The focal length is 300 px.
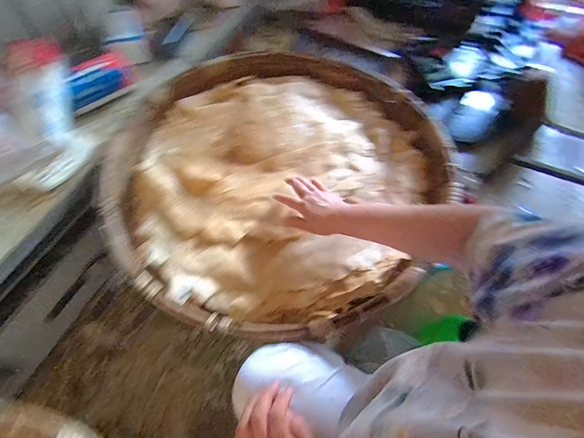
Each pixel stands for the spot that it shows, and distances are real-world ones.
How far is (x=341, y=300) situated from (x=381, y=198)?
0.232 meters

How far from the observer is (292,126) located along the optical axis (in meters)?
0.728

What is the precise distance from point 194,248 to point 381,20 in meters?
1.245

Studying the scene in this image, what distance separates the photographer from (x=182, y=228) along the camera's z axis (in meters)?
0.614

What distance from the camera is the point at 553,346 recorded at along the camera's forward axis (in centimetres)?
20.5

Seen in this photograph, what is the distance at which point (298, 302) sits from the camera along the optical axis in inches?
21.83

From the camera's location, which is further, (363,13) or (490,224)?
(363,13)

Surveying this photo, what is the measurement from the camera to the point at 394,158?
0.695 m

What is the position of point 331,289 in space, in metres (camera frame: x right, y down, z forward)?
(0.070, 0.128, 0.555)

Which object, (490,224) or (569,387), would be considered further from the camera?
(490,224)

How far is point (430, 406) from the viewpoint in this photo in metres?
0.265

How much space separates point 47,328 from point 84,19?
0.798 m

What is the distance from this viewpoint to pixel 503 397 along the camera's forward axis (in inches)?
8.46

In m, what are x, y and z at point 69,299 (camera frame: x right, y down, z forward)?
(-0.607, 0.219, 0.816)

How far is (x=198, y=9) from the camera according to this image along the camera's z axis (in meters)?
0.923

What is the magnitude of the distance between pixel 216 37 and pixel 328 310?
85.8 cm

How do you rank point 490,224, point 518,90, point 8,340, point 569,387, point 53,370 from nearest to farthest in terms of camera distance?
point 569,387, point 490,224, point 8,340, point 53,370, point 518,90

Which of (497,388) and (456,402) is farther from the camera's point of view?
(456,402)

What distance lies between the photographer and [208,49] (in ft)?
3.019

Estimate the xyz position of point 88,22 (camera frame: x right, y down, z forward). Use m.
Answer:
(-0.526, -0.507, 0.767)

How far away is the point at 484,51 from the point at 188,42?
1244 mm

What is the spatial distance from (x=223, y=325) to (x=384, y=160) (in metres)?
0.487

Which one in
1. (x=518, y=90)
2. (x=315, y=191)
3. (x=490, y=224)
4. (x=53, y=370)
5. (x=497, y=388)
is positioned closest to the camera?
(x=497, y=388)
